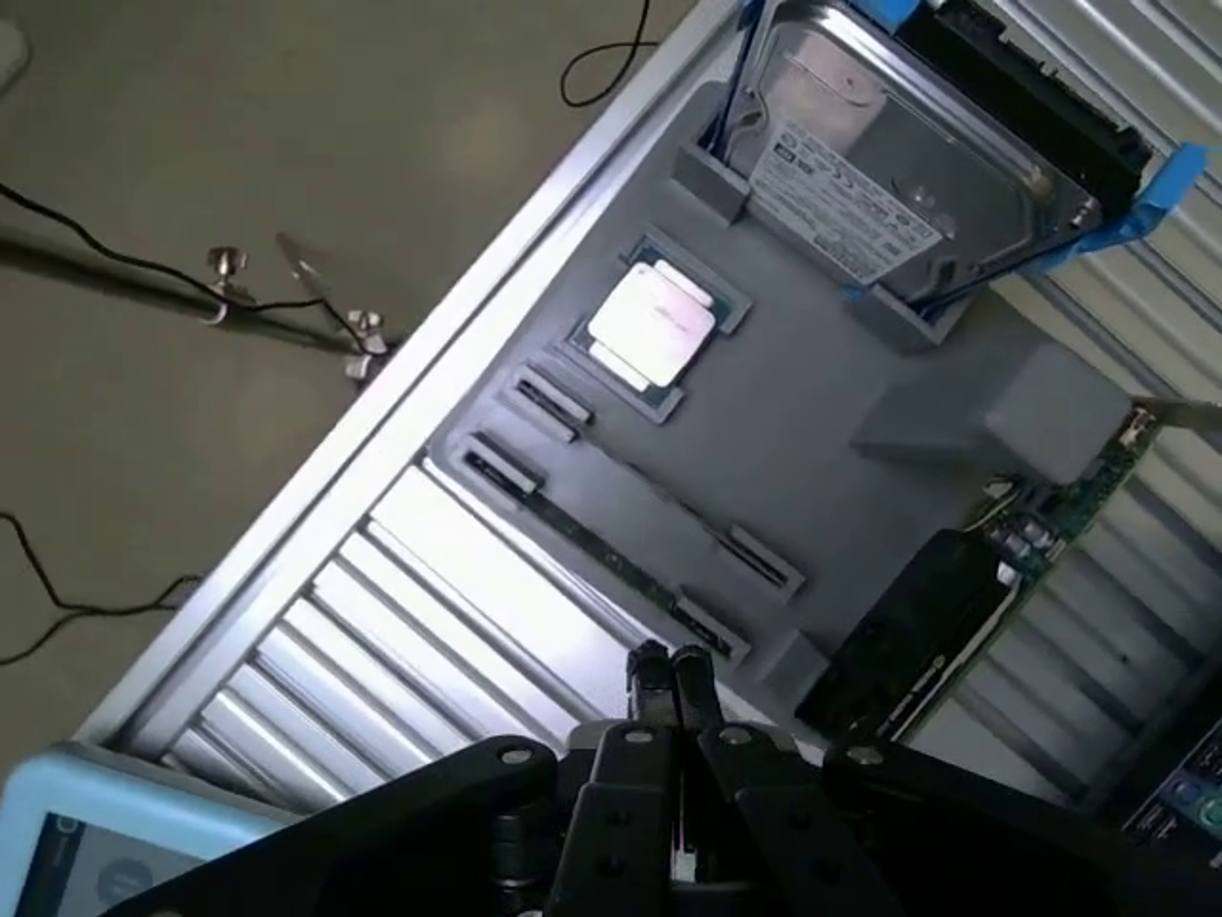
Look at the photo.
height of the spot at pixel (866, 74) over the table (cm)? 14.5 centimeters.
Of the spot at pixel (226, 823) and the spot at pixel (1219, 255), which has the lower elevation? The spot at pixel (1219, 255).
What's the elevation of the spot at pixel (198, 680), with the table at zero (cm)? 0.0 centimeters.
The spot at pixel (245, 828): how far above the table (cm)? 4.1 centimeters.
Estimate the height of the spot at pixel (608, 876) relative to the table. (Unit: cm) 25.9 centimeters.
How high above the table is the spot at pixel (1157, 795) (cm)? 1.9 centimeters.
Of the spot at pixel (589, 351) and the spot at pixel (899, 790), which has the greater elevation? The spot at pixel (899, 790).
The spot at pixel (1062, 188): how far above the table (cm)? 15.1 centimeters.
